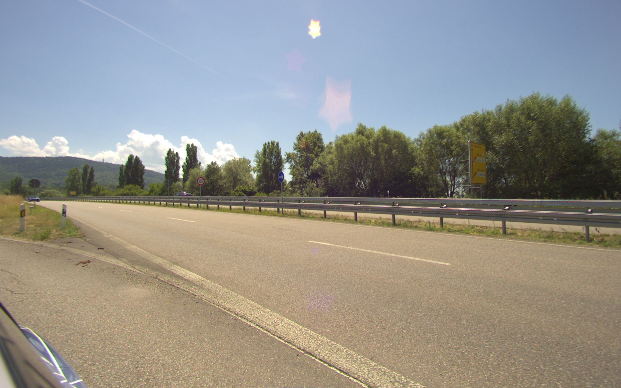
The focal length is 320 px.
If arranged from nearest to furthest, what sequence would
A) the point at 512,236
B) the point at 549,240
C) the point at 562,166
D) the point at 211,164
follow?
the point at 549,240, the point at 512,236, the point at 562,166, the point at 211,164

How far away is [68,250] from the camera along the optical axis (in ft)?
27.2

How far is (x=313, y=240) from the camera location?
29.3ft

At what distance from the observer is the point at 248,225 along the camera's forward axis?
13.5 meters

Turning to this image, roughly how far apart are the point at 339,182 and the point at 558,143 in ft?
66.9

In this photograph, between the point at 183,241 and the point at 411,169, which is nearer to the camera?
the point at 183,241

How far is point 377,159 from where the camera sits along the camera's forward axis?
3901cm

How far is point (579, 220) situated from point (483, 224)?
3492 mm

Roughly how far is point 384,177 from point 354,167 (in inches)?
191

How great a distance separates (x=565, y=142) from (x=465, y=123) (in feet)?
28.1

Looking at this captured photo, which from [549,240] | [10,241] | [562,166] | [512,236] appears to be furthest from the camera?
[562,166]

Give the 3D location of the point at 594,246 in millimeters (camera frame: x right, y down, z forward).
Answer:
(6500, 1179, 7254)

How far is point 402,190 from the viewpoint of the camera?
35635 millimetres

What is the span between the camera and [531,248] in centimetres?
720

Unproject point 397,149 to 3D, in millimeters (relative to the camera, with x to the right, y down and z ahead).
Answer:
(10807, -5040, 38182)

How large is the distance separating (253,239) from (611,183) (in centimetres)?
2685

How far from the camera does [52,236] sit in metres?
10.5

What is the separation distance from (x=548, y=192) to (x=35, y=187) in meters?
41.0

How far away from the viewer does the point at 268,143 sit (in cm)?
6081

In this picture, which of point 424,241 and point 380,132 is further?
point 380,132

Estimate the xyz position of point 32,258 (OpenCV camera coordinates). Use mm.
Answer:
(-6191, 1454, 7315)

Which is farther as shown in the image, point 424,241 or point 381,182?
point 381,182

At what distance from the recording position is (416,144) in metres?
36.9
